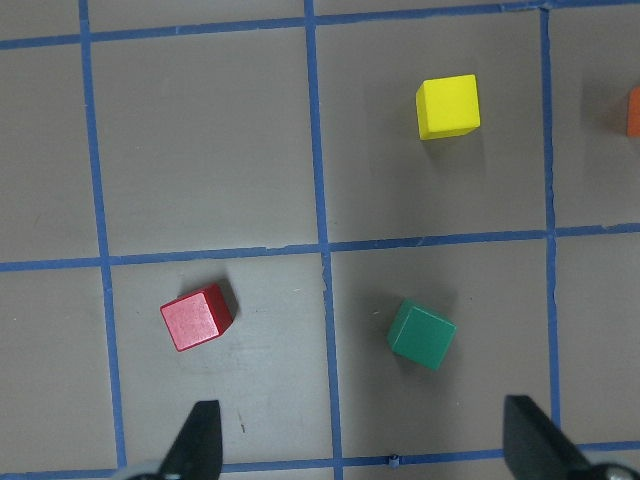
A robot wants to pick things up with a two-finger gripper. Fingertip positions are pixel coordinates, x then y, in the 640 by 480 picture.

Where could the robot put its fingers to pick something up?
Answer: [[383, 312], [454, 345]]

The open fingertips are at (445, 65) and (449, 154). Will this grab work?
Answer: Yes

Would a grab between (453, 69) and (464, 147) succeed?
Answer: Yes

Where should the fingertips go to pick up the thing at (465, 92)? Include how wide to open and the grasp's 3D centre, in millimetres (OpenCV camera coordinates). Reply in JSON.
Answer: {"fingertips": [[439, 69], [443, 152]], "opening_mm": 84, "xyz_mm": [119, -130, 471]}

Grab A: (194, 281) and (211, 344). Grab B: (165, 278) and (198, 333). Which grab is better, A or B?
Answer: A

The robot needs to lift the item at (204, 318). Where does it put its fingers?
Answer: [[184, 286], [216, 341]]

